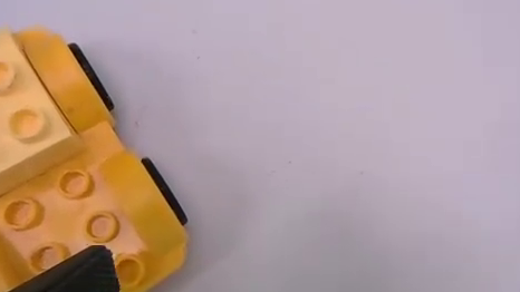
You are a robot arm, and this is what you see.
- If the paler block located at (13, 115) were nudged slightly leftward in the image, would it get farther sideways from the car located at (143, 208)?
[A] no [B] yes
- B
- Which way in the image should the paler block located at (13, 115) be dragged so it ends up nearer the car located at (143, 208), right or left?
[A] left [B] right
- B
